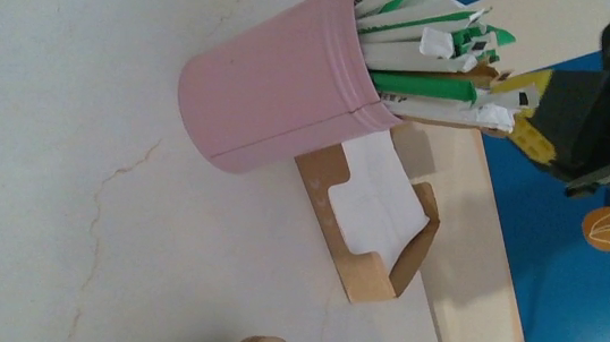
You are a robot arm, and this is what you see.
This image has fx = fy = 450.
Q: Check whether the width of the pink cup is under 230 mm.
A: Yes
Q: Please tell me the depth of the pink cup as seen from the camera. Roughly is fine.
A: 294 mm
